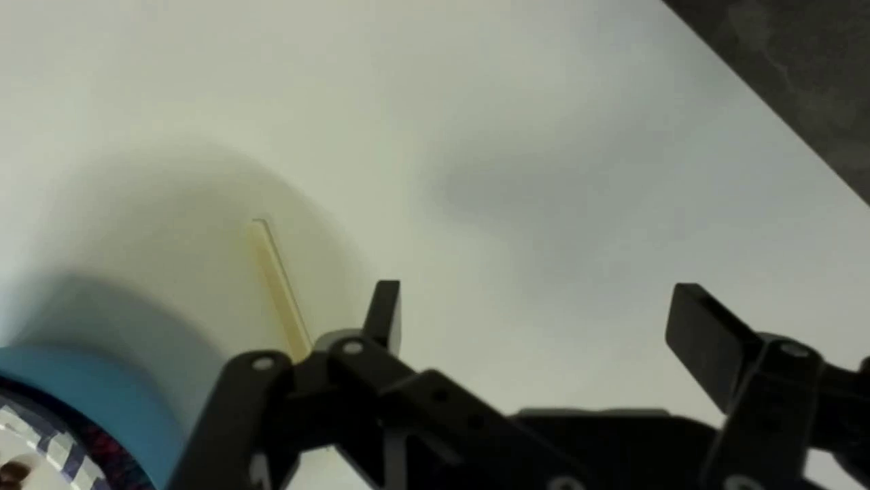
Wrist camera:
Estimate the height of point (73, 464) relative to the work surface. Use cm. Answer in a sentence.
It's 7.9 centimeters up.
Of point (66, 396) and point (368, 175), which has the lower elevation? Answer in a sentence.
Point (368, 175) is lower.
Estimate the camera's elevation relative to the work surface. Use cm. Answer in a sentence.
The camera is at 24.9 centimeters.
